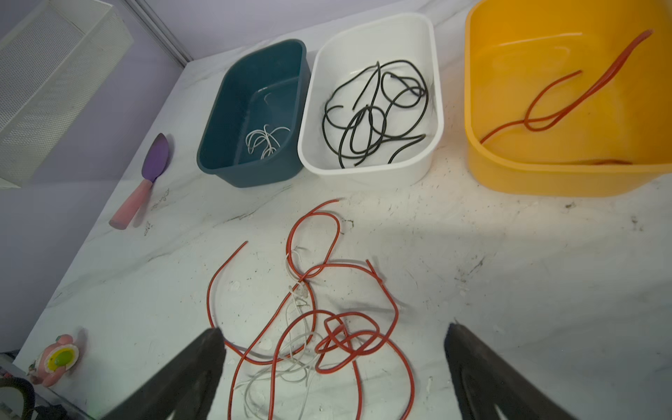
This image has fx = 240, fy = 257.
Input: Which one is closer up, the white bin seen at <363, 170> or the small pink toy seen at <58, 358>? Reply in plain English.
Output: Between the white bin seen at <363, 170> and the small pink toy seen at <58, 358>, the one that comes first in depth is the white bin.
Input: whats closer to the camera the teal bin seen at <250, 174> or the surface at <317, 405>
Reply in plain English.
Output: Of the teal bin seen at <250, 174> and the surface at <317, 405>, the camera is closer to the surface at <317, 405>.
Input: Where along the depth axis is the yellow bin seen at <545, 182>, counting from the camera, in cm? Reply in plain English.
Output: The z-distance from the camera to the yellow bin seen at <545, 182> is 20.3 cm.
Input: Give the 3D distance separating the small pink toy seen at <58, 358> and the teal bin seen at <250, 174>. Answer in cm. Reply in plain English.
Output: The vector from the small pink toy seen at <58, 358> to the teal bin seen at <250, 174> has a length of 35.6 cm.
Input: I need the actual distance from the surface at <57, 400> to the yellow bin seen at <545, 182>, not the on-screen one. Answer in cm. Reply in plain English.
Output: distance from the surface at <57, 400> to the yellow bin seen at <545, 182> is roughly 64.3 cm
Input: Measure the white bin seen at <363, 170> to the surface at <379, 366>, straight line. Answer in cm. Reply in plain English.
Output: A string stretched from the white bin seen at <363, 170> to the surface at <379, 366> would measure 17.6 cm.
